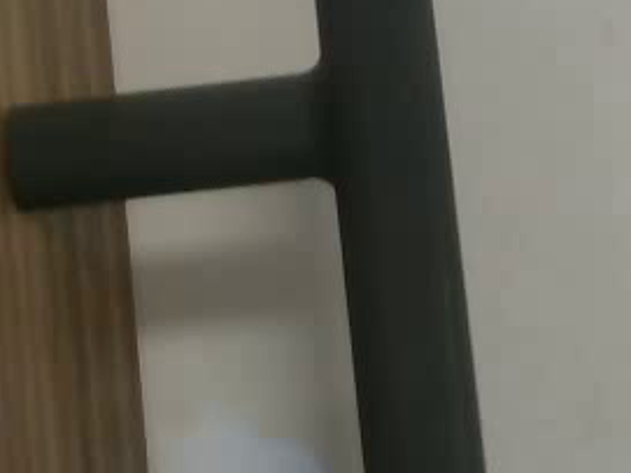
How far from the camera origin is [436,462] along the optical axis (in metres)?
0.151

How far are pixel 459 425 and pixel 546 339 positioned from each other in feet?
0.295

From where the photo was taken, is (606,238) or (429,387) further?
(606,238)

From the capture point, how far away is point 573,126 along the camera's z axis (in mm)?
246

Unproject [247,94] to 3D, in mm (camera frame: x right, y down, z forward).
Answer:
(-8, -17, 170)

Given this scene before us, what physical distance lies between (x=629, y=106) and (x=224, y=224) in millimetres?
74

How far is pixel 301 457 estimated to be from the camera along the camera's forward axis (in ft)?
0.795

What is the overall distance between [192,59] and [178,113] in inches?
3.55

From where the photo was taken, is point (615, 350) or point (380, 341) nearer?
point (380, 341)

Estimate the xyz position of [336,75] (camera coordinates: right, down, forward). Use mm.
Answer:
(2, -18, 163)

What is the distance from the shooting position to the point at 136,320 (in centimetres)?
24.9

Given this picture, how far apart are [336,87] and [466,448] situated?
0.144 ft

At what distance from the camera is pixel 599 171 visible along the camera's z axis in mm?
244

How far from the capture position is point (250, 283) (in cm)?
25.0

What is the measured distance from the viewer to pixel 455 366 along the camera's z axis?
0.155 metres

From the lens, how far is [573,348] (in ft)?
0.783

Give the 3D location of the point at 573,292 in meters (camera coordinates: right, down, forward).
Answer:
(0.045, 0.010, 0.241)

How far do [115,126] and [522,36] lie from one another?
0.102m

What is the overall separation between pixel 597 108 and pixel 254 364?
7.5cm

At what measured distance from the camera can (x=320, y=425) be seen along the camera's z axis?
0.243 metres
